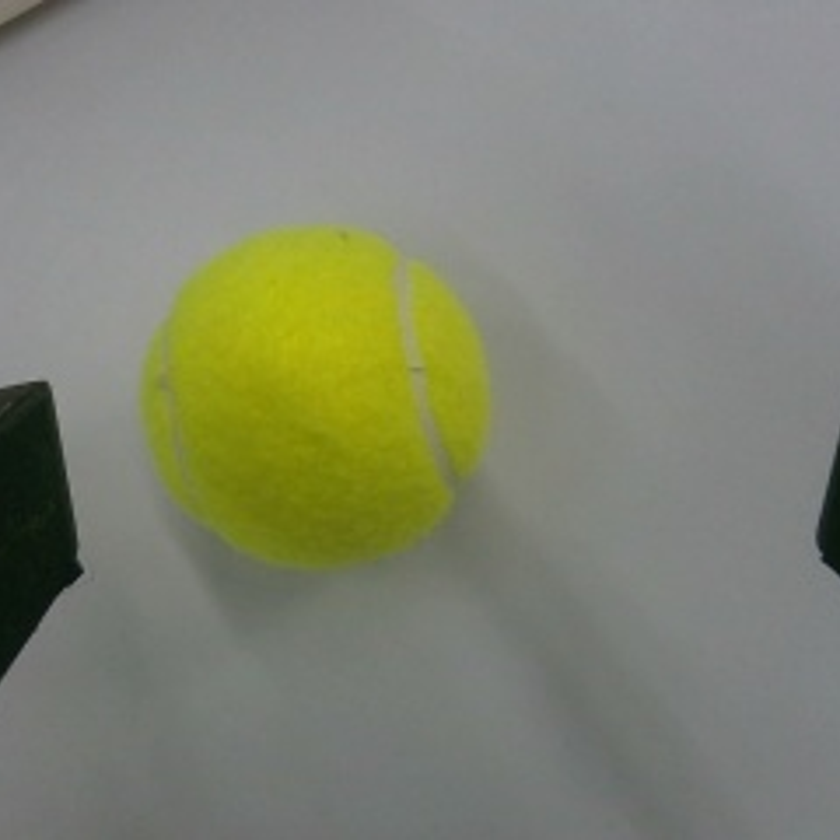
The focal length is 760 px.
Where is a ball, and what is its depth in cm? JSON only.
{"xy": [316, 397], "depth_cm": 12.6}
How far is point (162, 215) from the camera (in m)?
0.211
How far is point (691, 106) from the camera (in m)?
0.217
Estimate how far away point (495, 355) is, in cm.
19.3
